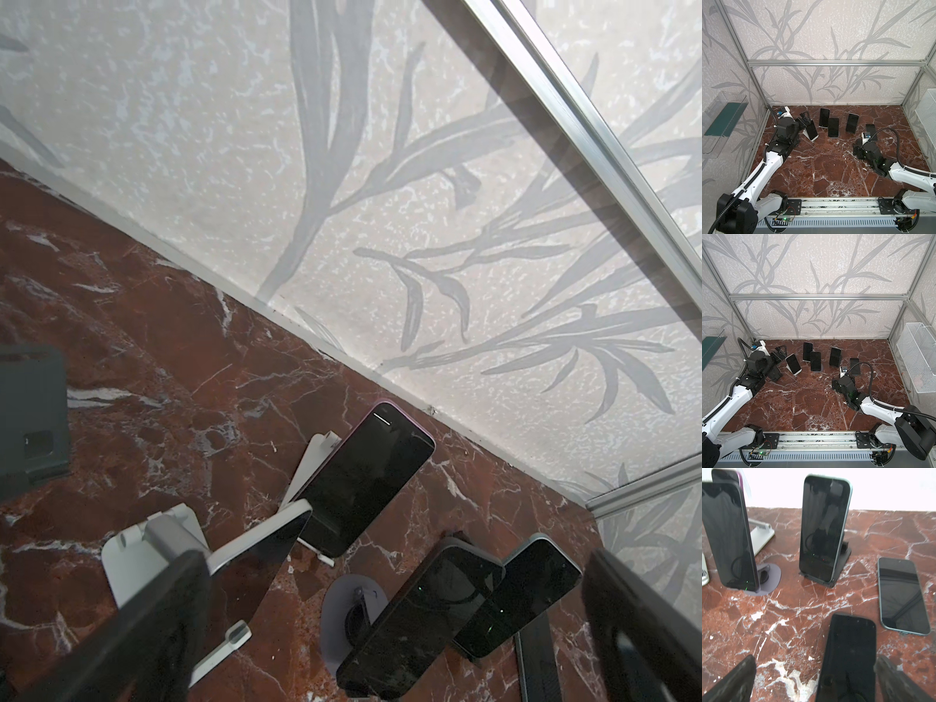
### Along the gripper's pointing direction, would the white folding metal stand near (x=148, y=547) lie beyond a 30 cm advance? (yes/no)
No

### left or right of the jaws: the white folding metal stand near (x=148, y=547)
Going by the photo, left.

